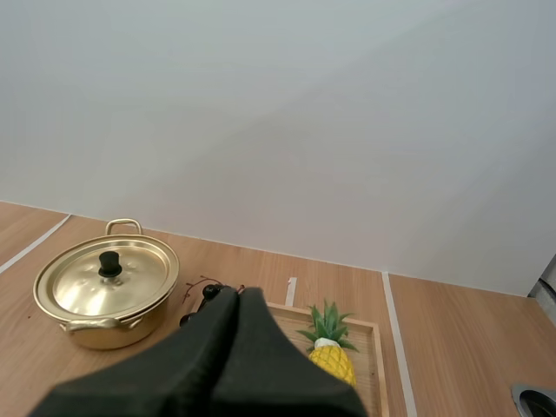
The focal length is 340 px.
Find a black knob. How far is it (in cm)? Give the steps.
Pixel: (110, 268)
Edges: (109, 251), (109, 277)
Span in the image = 277 - 251 = 26 px
True span ≈ 3.4 cm
Distance = focal length × true span / span in the image = 340 × 3.4 / 26 = 44.5 cm
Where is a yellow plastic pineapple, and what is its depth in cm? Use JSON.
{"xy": [328, 355], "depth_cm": 37.7}
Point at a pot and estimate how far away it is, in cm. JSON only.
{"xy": [107, 288], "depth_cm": 41.2}
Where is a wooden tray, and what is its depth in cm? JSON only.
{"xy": [292, 319], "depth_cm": 48.9}
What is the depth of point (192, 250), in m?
0.614
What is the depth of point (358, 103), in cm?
47.7
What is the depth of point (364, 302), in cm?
54.7
